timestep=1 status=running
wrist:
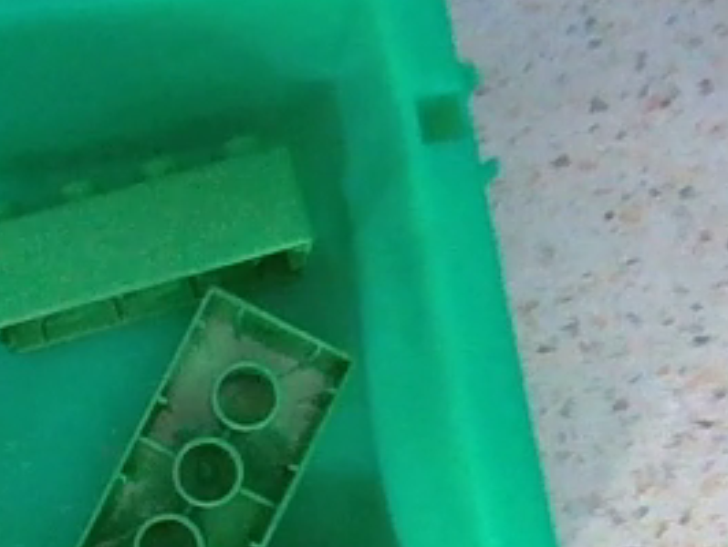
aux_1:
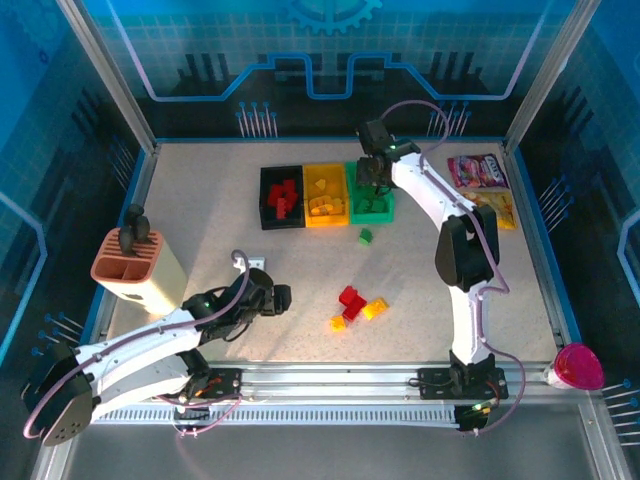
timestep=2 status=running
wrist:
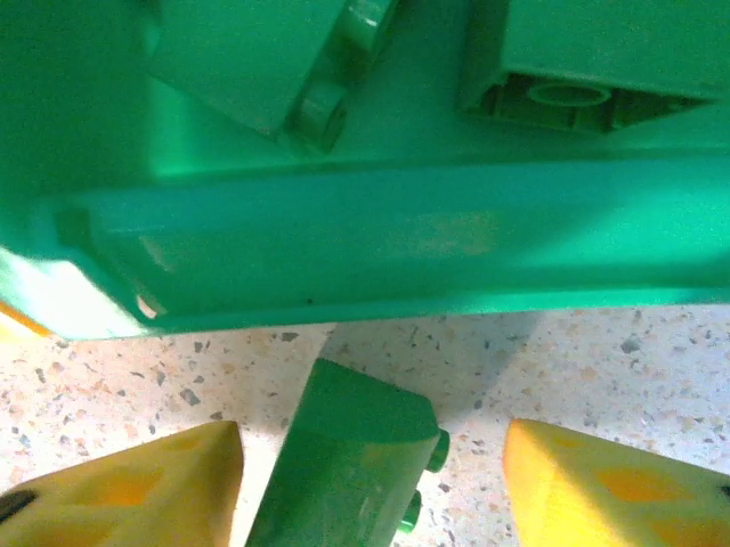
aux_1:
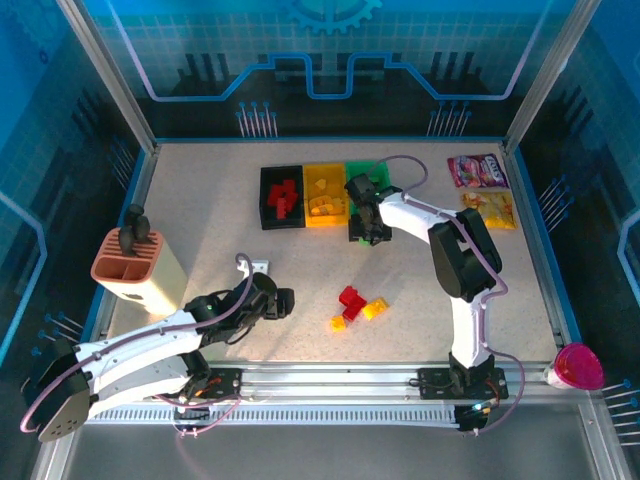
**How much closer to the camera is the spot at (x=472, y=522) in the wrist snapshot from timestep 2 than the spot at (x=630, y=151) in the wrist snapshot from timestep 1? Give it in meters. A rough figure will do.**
0.13m

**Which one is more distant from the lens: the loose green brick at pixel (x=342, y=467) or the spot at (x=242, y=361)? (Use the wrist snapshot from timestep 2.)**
The spot at (x=242, y=361)

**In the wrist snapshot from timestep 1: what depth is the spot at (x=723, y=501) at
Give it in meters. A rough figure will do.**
0.23m

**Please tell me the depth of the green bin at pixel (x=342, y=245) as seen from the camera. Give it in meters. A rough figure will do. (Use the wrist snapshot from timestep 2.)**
0.06m

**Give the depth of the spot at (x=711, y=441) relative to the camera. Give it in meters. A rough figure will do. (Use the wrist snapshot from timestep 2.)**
0.10m

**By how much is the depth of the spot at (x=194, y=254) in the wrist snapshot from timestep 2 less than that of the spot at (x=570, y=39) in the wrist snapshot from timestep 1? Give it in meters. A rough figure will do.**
0.19m

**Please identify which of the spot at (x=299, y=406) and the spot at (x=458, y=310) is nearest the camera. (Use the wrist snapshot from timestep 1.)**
The spot at (x=458, y=310)

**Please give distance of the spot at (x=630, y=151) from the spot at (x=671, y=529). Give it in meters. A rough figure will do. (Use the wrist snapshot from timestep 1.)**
0.08m

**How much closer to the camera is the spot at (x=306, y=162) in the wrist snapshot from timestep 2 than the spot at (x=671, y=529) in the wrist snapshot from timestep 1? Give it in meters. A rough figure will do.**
0.14m

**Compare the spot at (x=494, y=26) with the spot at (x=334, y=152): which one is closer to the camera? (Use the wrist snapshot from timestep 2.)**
The spot at (x=494, y=26)

